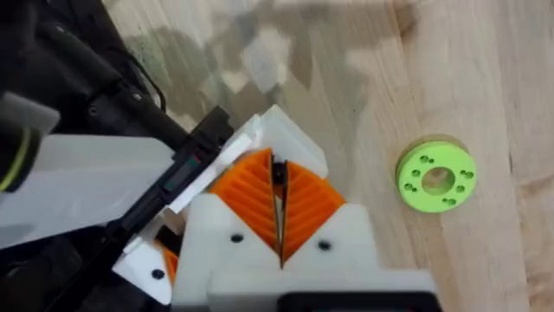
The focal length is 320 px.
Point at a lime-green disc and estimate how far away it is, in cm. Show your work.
Pixel: (435, 169)
Opposite edges: (396, 177), (476, 177)
Size in the image = 476 − 396 = 80 px
True size ≈ 9.0 cm
Depth = focal length × true size ÷ size in the image = 320 × 9.0 ÷ 80 = 36.0 cm
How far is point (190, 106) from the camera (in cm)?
37.4
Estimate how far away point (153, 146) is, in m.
0.173
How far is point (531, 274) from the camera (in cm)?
43.3
